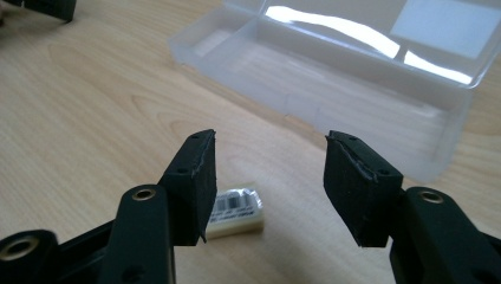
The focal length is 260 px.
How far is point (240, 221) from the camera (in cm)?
13.2
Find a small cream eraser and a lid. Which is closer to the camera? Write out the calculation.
Small cream eraser: at (236, 217), depth ≈ 13.3 cm
Lid: at (435, 37), depth ≈ 17.3 cm
Depths: 13.3 < 17.3
Closer: small cream eraser
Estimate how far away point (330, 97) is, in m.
0.19
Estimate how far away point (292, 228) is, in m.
0.14
